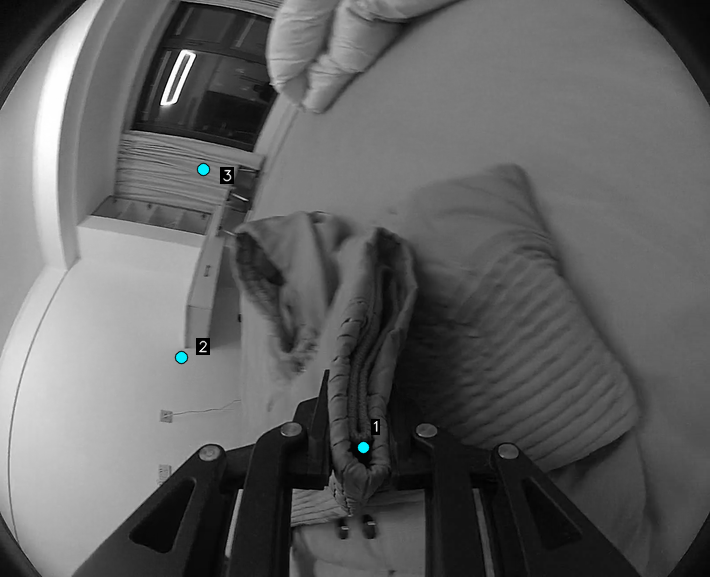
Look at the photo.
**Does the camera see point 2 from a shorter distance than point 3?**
Yes.

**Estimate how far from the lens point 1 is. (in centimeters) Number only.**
7.8

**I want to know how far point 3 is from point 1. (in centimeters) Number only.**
304.1

